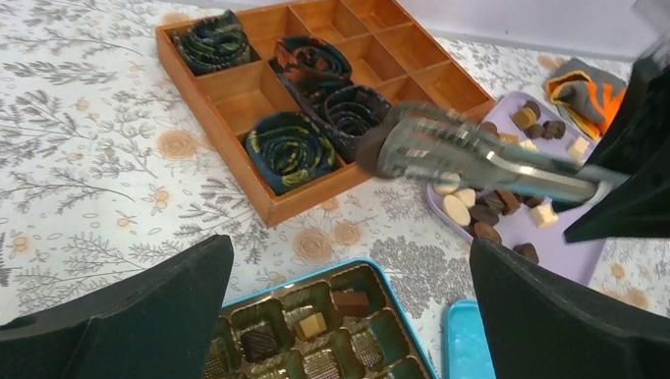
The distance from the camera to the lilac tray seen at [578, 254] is 50.2 centimetres.
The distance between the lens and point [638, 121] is 24.9 centimetres.
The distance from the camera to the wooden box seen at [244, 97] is 51.0 centimetres.
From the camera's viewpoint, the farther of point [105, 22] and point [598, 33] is point [598, 33].
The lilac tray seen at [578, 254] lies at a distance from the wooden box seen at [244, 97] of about 45.0 centimetres.
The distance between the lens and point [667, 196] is 24.4 centimetres.
